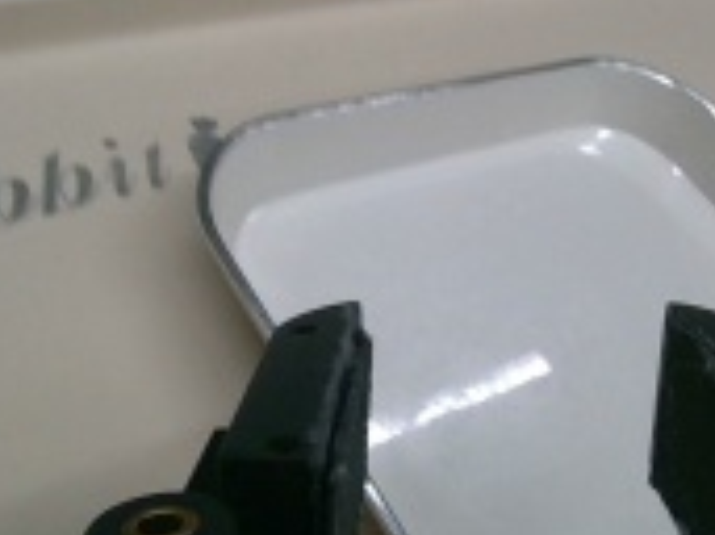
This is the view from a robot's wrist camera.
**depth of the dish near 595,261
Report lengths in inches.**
About 9.0 in.

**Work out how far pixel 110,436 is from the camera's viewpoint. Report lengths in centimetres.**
Estimated at 17.0 cm.

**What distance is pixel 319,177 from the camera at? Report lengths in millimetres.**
It's 225 mm away.

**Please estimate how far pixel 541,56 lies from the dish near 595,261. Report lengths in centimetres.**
I get 8.5 cm.

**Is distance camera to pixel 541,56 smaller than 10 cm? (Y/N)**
N

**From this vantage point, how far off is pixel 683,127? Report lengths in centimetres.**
Around 26.2 cm.

